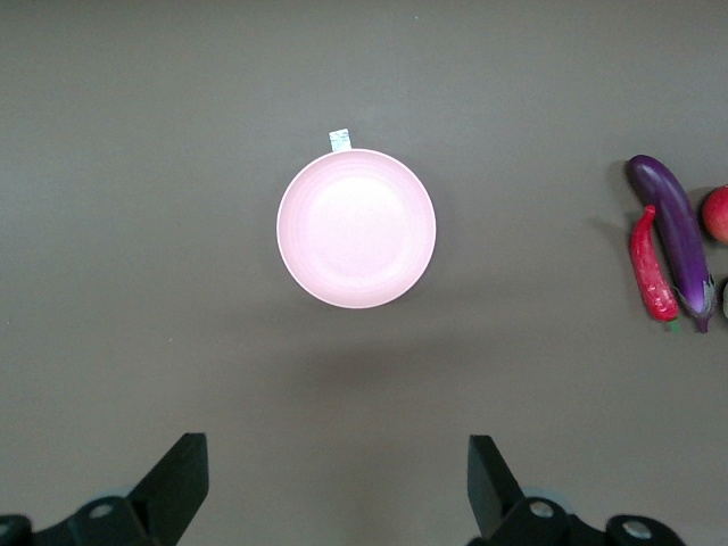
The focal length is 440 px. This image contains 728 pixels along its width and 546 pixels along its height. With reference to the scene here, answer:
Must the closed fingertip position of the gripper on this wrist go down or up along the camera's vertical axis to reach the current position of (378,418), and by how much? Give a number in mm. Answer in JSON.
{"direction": "down", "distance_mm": 133}

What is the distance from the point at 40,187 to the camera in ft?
1.881

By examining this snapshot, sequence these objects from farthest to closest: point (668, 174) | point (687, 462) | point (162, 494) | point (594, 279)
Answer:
point (687, 462)
point (594, 279)
point (668, 174)
point (162, 494)

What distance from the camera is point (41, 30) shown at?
0.543m

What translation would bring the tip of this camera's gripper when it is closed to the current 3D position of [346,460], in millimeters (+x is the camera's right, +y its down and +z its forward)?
(-20, 197, 462)

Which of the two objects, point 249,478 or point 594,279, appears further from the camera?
point 249,478

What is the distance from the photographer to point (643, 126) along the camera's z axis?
0.550 meters

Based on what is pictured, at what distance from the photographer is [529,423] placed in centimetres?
61.2

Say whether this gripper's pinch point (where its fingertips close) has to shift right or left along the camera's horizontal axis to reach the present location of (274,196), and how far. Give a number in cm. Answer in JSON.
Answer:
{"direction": "left", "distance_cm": 11.0}

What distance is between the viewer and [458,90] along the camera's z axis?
54.7 centimetres

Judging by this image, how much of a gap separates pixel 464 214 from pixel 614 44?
273 mm

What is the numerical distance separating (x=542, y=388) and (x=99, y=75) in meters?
0.709

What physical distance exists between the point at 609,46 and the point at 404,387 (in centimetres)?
50.5

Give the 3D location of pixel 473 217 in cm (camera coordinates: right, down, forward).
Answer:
(13.8, -7.8, 57.1)

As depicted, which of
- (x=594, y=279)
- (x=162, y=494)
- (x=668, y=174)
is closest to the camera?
(x=162, y=494)

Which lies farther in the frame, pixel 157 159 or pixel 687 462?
pixel 687 462

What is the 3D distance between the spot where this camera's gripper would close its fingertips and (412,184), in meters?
0.424

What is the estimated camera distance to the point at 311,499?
0.636 metres

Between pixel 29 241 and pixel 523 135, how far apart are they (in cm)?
66.4

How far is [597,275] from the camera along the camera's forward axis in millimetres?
580

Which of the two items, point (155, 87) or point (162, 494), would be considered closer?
point (162, 494)

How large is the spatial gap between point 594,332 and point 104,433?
2.299ft

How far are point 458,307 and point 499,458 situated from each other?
467 millimetres

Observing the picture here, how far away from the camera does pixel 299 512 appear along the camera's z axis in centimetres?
64.0

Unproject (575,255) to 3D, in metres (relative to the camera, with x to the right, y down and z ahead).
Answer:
(0.272, -0.030, 0.576)

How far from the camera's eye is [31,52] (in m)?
0.548

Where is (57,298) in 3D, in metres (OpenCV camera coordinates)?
(-0.423, 0.028, 0.596)
